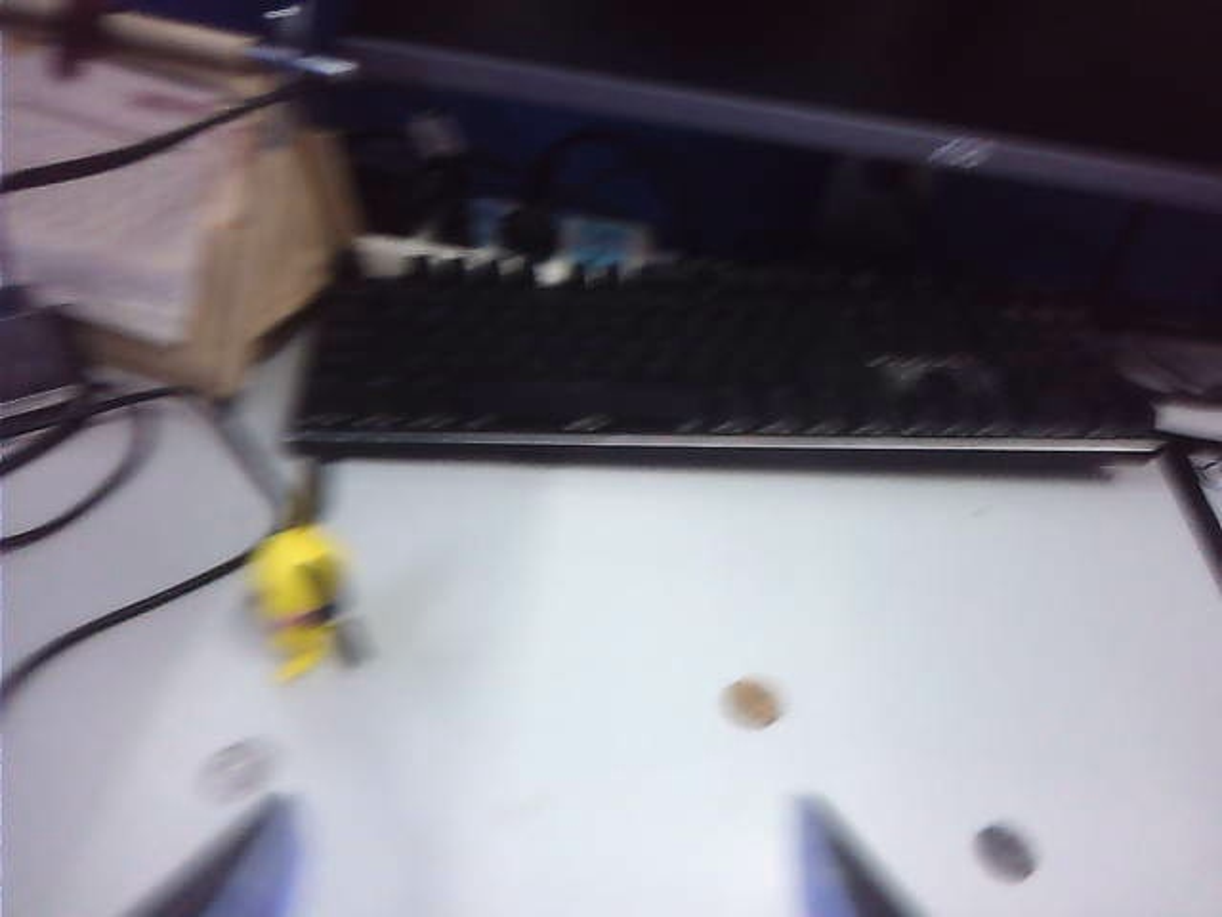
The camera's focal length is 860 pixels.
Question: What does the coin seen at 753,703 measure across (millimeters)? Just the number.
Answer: 23

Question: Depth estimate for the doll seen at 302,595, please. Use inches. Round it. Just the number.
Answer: 11

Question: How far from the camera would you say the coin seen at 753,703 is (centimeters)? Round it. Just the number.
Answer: 32

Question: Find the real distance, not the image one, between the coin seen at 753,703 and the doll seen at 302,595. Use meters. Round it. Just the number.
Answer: 0.16

